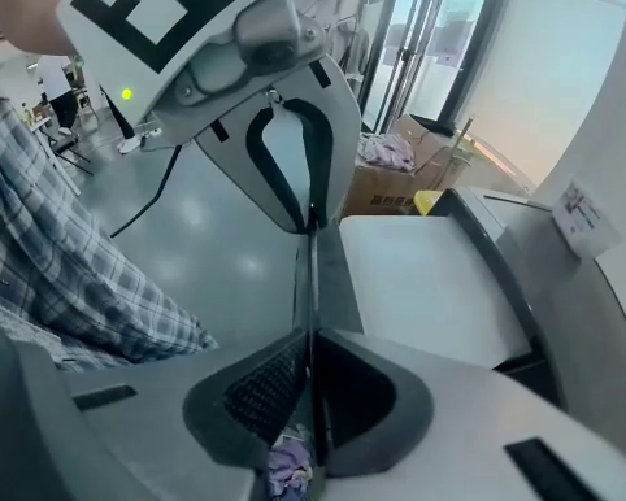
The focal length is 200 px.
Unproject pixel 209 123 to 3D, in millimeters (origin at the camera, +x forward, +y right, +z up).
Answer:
(92, -60, 72)

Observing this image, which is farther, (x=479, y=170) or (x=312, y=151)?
(x=479, y=170)

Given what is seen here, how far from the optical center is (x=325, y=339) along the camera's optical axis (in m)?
0.097

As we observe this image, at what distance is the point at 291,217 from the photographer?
0.142 meters

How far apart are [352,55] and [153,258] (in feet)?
10.621

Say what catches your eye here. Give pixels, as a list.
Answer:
- drawer (427, 279)

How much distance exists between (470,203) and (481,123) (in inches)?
59.09

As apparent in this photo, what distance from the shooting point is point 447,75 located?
1.093 metres

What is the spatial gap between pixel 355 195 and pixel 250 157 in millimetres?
1085

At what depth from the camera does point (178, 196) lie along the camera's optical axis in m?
1.352

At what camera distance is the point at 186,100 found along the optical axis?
0.075 metres

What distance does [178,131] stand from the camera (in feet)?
0.292

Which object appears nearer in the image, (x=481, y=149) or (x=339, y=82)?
(x=339, y=82)

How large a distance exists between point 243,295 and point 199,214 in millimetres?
711

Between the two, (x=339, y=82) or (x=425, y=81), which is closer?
(x=339, y=82)

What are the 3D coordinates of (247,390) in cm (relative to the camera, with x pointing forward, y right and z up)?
(5.8, -2.2, -4.8)

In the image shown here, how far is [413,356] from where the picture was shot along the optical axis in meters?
0.068

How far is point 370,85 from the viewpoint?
7.221 feet
